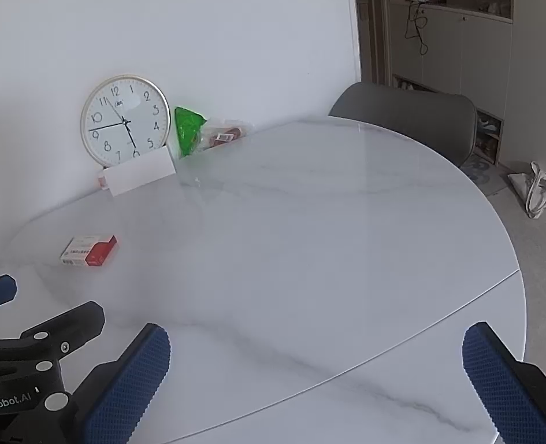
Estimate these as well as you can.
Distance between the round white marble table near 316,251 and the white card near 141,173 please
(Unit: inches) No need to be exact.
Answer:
Best guess: 22 inches.
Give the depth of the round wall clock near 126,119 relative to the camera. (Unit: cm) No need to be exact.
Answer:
About 88 centimetres.
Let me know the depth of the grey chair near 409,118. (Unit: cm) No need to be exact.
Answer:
The camera is 94 centimetres from the grey chair near 409,118.
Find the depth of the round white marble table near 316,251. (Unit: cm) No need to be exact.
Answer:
About 62 centimetres.
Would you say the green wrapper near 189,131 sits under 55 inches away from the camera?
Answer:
yes
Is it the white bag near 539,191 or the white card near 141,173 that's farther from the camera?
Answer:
the white bag
